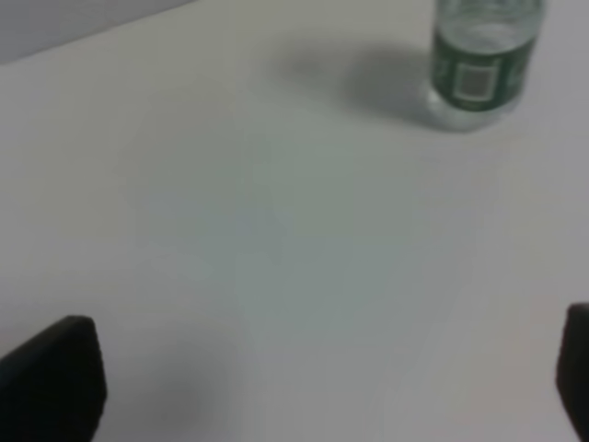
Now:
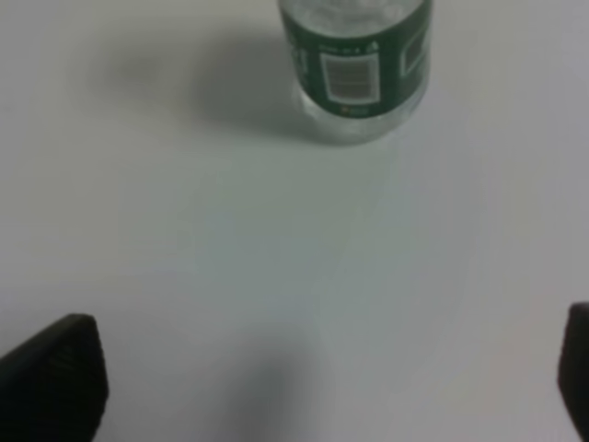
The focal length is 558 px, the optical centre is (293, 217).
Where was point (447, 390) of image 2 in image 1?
[524, 301]
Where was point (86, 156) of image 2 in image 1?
[293, 138]
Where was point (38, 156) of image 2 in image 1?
[261, 135]
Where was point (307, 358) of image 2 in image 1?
[434, 274]
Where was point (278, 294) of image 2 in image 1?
[416, 234]
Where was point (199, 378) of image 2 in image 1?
[363, 277]
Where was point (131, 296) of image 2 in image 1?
[321, 226]
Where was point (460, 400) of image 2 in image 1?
[532, 307]
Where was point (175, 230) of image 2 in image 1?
[350, 190]
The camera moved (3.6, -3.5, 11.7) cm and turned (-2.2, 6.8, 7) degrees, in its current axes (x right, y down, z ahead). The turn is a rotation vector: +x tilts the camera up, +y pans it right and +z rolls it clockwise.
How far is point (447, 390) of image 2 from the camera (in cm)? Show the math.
Same point in image 1: (524, 301)
Lens distortion: small
With the camera's turn undone = (524, 301) rotated by (2.2, -6.8, -7) degrees = (456, 253)
Shift in y = 253 - 390 = -137 px
Pixels from centre = 253 - 217 = 36 px
Depth = (focal length × move down - pixels from centre × move ahead) / shift = (558 × (-3.5) - 36 × 11.7) / (-137) = (-1953 - 421.2) / (-137) = -2374.2 / (-137) = 17.3 cm
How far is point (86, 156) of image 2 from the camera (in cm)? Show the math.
Same point in image 1: (293, 138)
Lens distortion: small
With the camera's turn undone = (293, 138) rotated by (2.2, -6.8, -7) degrees = (215, 120)
Shift in x = 215 - 86 = 129 px
Pixels from centre = 215 - 293 = -78 px
Depth = (focal length × move right - pixels from centre × move ahead) / shift = (558 × 3.6 - (-78) × 11.7) / 129 = (2008.8 - (-912.6)) / 129 = 2921.4 / 129 = 22.6 cm
